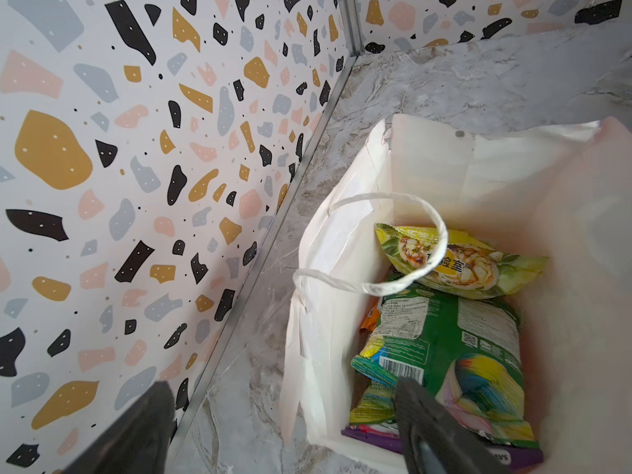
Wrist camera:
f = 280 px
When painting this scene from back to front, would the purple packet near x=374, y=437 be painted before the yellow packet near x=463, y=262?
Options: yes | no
no
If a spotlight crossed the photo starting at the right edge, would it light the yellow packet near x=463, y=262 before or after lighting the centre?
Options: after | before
before
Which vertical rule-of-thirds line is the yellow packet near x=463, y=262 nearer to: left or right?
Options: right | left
right
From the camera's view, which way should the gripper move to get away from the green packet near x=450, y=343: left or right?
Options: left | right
left
